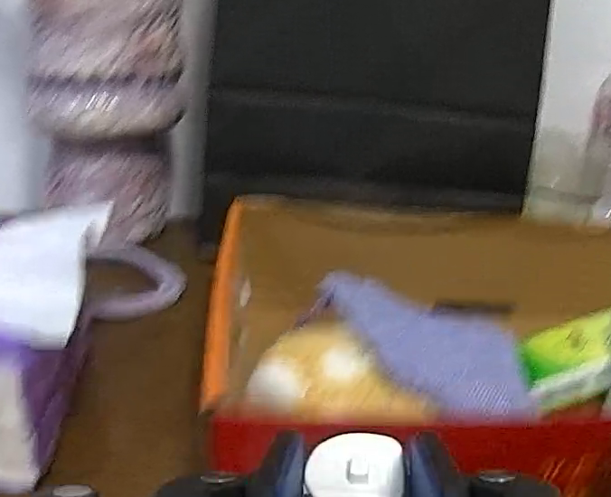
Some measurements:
**Question:** Which sits in front relative to the camera, the surface at (347, 167) or the surface at (493, 249)? Return JSON.
**Answer:** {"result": "surface at (493, 249)"}

**Question:** Which sits in front relative to the camera, the surface at (483, 326) or the surface at (127, 320)? Return JSON.
**Answer:** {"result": "surface at (483, 326)"}

**Question:** Which sits in front relative to the camera, the surface at (595, 276) or the surface at (307, 391)? Return JSON.
**Answer:** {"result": "surface at (307, 391)"}

**Question:** The surface at (153, 302) — depth in cm? Return JSON.
**Answer:** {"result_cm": 44.0}

**Question:** Please compute the straight-line distance between the surface at (153, 302) and the surface at (483, 326). Answer in cm. Return JSON.
**Answer:** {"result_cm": 21.5}

**Question:** What's the spatial distance between the surface at (595, 276) and the surface at (307, 391) in cm? Return JSON.
**Answer:** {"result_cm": 28.4}

